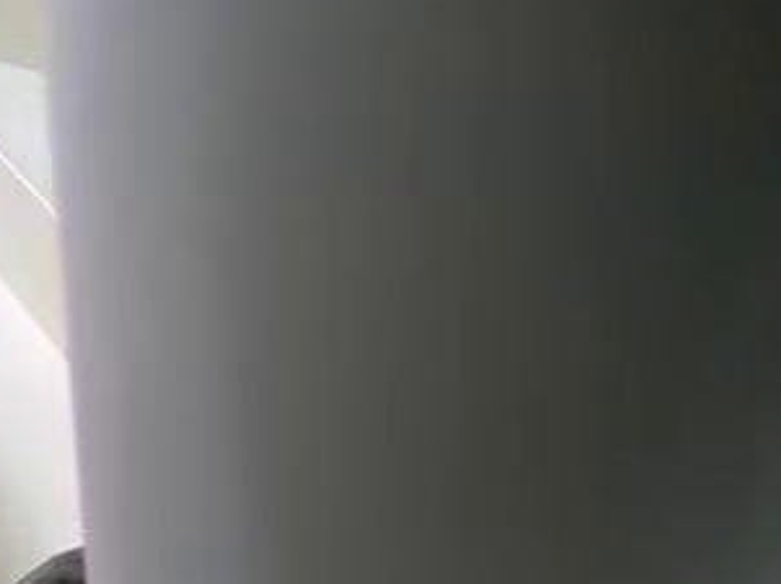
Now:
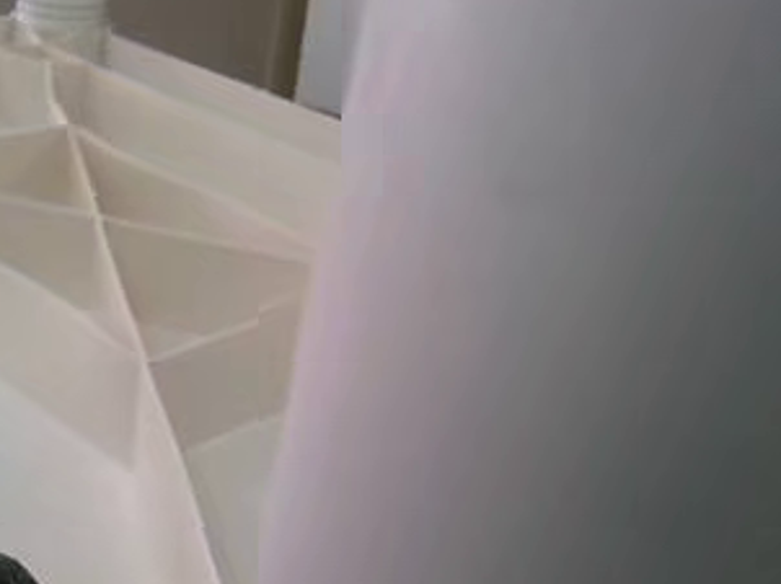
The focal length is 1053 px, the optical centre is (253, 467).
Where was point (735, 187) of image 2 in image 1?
out of view
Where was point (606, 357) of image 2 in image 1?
out of view
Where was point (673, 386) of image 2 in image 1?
out of view
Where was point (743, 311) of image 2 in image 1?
out of view
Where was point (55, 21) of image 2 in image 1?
out of view
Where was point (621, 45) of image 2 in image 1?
out of view
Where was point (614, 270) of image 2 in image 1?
out of view
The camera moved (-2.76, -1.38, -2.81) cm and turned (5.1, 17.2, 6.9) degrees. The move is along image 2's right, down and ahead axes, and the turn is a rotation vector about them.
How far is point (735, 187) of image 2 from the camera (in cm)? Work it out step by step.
In image 1: out of view, so can't triangulate
Estimated depth ≈ 4.5 cm
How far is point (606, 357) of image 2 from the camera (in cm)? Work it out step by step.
In image 1: out of view, so can't triangulate
Estimated depth ≈ 4.9 cm
